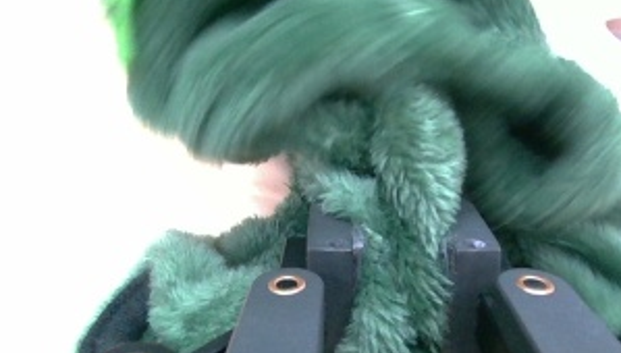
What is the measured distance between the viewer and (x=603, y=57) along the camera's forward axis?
0.744ft

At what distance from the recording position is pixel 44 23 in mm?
264

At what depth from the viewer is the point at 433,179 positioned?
0.080 m

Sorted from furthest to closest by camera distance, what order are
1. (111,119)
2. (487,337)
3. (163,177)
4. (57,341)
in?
1. (111,119)
2. (163,177)
3. (57,341)
4. (487,337)

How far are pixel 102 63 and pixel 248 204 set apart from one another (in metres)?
0.124

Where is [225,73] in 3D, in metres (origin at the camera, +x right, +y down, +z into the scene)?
(-0.016, -0.020, 0.089)

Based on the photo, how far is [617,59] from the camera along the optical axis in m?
0.224

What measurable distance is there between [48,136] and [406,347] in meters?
0.187

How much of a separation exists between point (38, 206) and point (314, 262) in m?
0.144

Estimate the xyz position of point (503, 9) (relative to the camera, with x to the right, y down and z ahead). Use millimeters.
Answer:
(38, -33, 87)

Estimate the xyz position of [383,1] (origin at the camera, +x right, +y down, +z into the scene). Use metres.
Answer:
(0.013, -0.031, 0.081)

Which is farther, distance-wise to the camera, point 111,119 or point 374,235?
point 111,119

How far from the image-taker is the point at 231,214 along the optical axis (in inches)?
6.69

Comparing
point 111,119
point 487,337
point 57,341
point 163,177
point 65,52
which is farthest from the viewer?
point 65,52

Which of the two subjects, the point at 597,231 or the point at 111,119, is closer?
the point at 597,231

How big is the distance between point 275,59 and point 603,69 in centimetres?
20.8

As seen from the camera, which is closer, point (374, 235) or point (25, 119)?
point (374, 235)

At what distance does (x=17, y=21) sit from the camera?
265 millimetres

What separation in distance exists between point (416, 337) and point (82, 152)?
0.553 ft

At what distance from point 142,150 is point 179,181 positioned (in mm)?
26

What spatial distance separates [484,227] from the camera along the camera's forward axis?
8.0 cm

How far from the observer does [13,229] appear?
0.564 ft

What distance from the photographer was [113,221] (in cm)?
17.2
